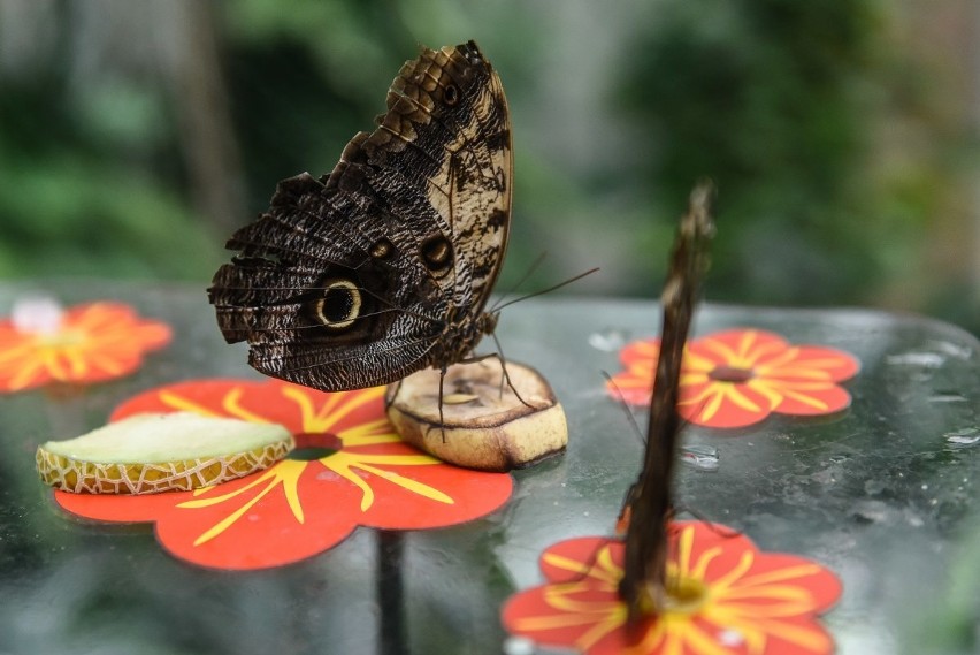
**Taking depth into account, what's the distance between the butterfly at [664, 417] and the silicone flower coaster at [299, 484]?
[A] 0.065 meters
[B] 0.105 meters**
[B]

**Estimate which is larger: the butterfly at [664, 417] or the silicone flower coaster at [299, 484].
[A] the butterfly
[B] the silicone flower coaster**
[B]

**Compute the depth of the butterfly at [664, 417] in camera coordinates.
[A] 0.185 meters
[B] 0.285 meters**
[B]

